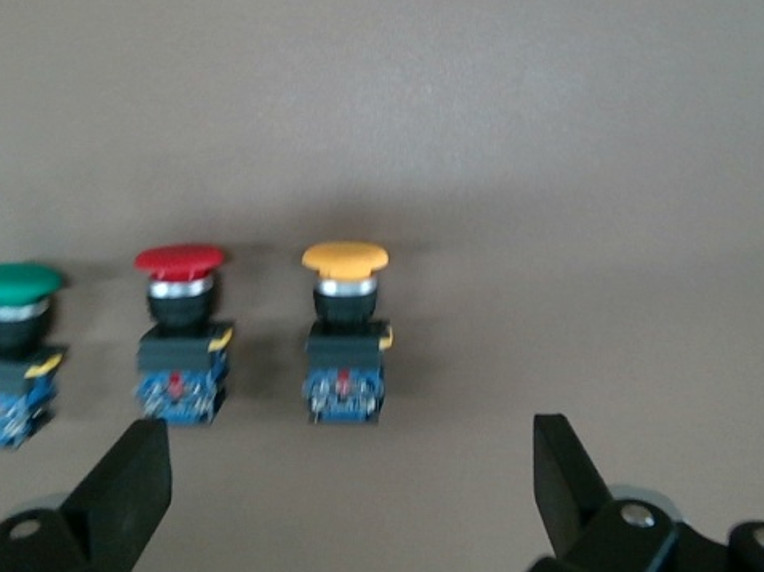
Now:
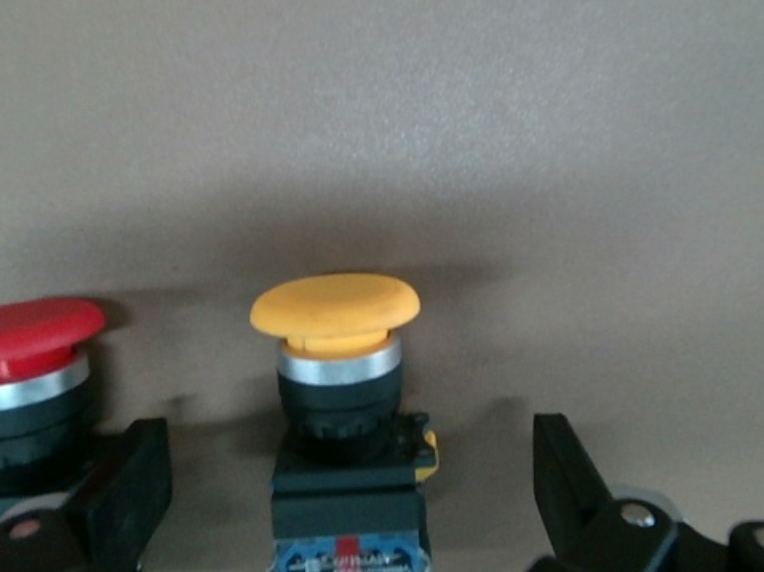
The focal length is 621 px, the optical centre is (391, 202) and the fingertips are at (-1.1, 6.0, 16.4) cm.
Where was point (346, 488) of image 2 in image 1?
[344, 347]
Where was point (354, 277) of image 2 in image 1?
[356, 242]
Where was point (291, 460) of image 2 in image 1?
[317, 331]
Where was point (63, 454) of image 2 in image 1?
[196, 325]
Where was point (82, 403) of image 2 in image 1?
[210, 299]
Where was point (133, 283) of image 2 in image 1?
[236, 239]
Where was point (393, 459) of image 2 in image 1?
[370, 335]
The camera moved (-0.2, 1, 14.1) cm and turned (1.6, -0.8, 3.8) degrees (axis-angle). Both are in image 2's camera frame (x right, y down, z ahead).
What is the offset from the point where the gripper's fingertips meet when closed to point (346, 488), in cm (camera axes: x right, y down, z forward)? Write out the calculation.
Same point in image 1: (344, 347)
Lens distortion: small
With the camera's turn undone = (344, 347) rotated by (-1.6, 0.8, -3.8) degrees = (363, 368)
Shift in y = 368 − 488 = -120 px
Pixels from centre = 368 − 202 = 166 px
Depth = (focal length × move down − pixels from centre × move ahead) ÷ shift = (621 × 1 − 166 × 14.1) ÷ (-120) = (621 − 2340.6) ÷ (-120) = -1719.6 ÷ (-120) = 14.3 cm
Right of the camera = (x − centre x) × depth ÷ focal length = (346 − 391) × 14.3 ÷ 621 = -1.0 cm
Down from the camera = (y − centre y) × depth ÷ focal length = (488 − 202) × 14.3 ÷ 621 = 6.6 cm
Offset = (right, down, depth) − fingertips = (-1.0, 6.6, 14.3) − (-1.1, 6.0, 16.4) = (0.1, 0.6, -2.1) cm
Between the fingers? yes
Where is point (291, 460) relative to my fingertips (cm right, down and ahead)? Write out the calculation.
Same point in image 1: (317, 331)
Lens distortion: small
With the camera's turn undone = (317, 331) rotated by (-1.6, 0.8, -3.8) degrees = (335, 353)
Shift in y = 353 − 460 = -107 px
Pixels from centre = 353 − 202 = 151 px
Depth = (focal length × move down − pixels from centre × move ahead) ÷ shift = (621 × 1 − 151 × 14.1) ÷ (-107) = (621 − 2129.1) ÷ (-107) = -1508.1 ÷ (-107) = 14.1 cm
Right of the camera = (x − centre x) × depth ÷ focal length = (291 − 391) × 14.1 ÷ 621 = -2.3 cm
Down from the camera = (y − centre y) × depth ÷ focal length = (460 − 202) × 14.1 ÷ 621 = 5.9 cm
Offset = (right, down, depth) − fingertips = (-2.3, 5.9, 14.1) − (-1.1, 6.0, 16.4) = (-1.2, -0.1, -2.3) cm
Between the fingers? yes
